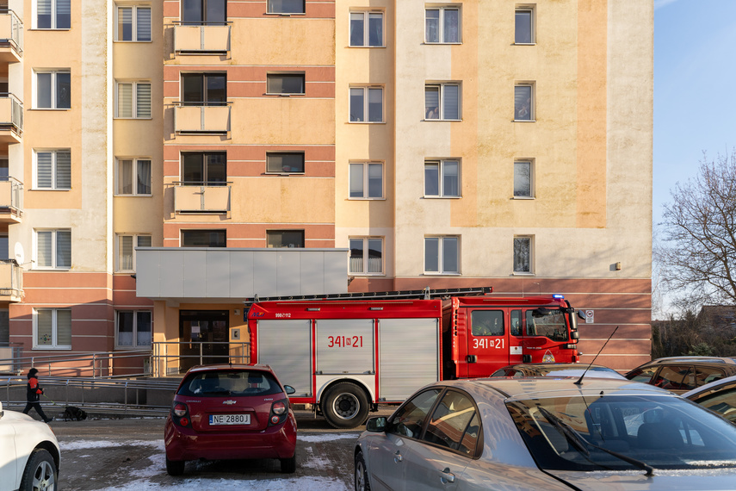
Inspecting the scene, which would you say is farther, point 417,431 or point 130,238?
point 130,238

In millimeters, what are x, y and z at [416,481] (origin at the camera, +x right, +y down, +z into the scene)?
(348, 1697, 4664)

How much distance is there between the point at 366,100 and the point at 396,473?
20674 mm

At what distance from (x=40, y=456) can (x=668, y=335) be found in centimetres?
4213

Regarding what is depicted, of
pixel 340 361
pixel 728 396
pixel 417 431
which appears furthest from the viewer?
pixel 340 361

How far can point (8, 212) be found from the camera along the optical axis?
22.7 meters

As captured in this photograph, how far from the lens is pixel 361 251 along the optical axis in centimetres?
2403

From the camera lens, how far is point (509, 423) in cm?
383

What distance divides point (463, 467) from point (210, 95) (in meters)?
22.0

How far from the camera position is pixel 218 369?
8602 millimetres

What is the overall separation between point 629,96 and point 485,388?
73.3 ft

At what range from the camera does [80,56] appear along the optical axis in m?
23.7

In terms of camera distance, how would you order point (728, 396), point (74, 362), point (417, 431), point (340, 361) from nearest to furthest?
1. point (417, 431)
2. point (728, 396)
3. point (340, 361)
4. point (74, 362)

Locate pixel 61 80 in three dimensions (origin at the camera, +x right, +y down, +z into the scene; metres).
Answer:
(-11.35, -6.10, 23.95)

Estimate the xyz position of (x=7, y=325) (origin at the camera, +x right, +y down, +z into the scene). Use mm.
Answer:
(-13364, 2950, 23969)

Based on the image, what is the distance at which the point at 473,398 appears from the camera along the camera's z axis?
4.36 meters

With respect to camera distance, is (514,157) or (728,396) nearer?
(728,396)

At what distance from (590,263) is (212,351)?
559 inches

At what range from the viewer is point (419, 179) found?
2362 centimetres

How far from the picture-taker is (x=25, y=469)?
5809mm

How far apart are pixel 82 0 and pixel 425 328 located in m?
18.6

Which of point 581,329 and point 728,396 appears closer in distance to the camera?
point 728,396

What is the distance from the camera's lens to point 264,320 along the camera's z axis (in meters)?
14.0
